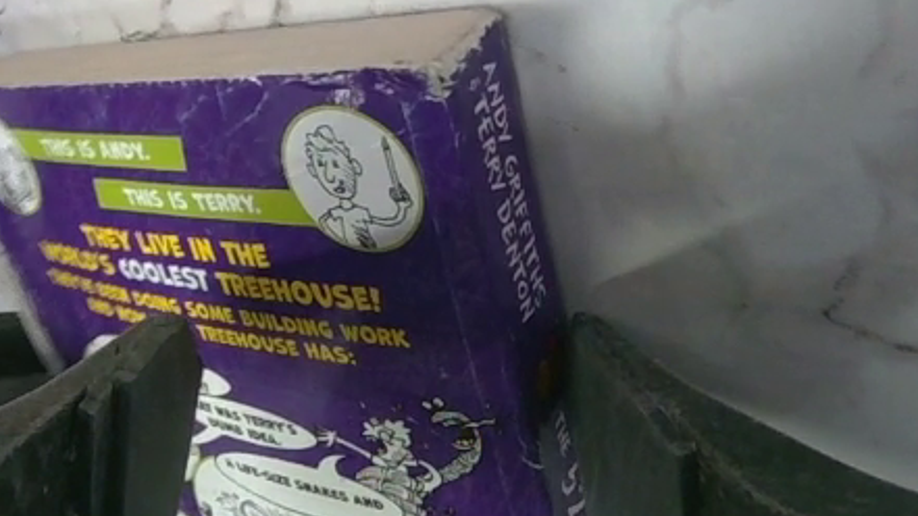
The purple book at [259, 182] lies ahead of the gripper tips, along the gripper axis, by 0.4 in.
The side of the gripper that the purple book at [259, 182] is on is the left.
